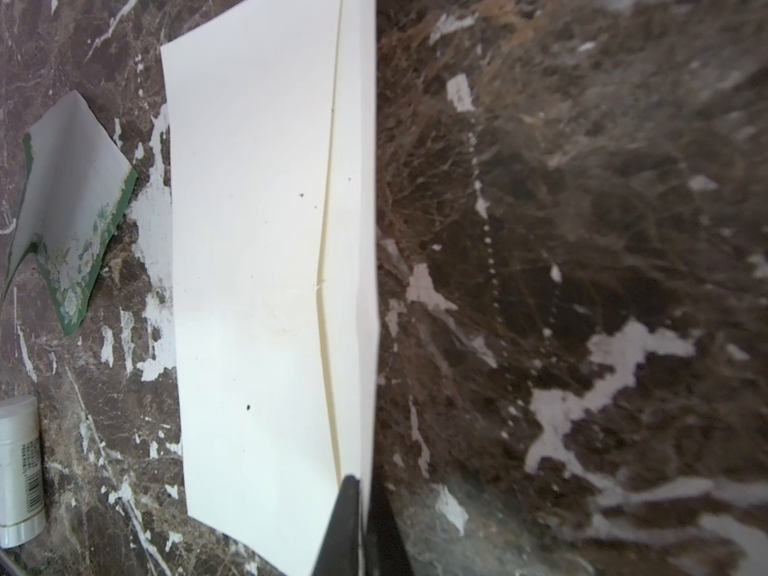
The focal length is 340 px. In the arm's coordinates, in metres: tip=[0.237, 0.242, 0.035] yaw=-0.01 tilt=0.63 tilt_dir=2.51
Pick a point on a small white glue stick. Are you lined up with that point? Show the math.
Small white glue stick: pixel (15, 443)
Going straight down, the gripper lands at: (394, 420)
Gap right in the picture ≈ -0.290 m
Gap up in the picture ≈ -0.083 m
Picture right, in the arm's axes = (cos(yaw), sin(yaw)) = (cos(-0.01), sin(-0.01)) = (1.000, -0.010)
Picture up, in the arm's axes = (-sin(yaw), cos(yaw)) = (0.010, 1.000)
Move = gap right × picture right + gap up × picture up = -0.290 × (1.000, -0.010) + (-0.083) × (0.010, 1.000) = (-0.291, -0.080) m
Goal = tip + move = (0.237, 0.242) + (-0.291, -0.080) = (-0.054, 0.162) m
Length of the move = √((-0.291)² + (-0.080)²) = 0.302 m
Lined up (within 0.02 m)? 0.302 ≥ 0.02, so no
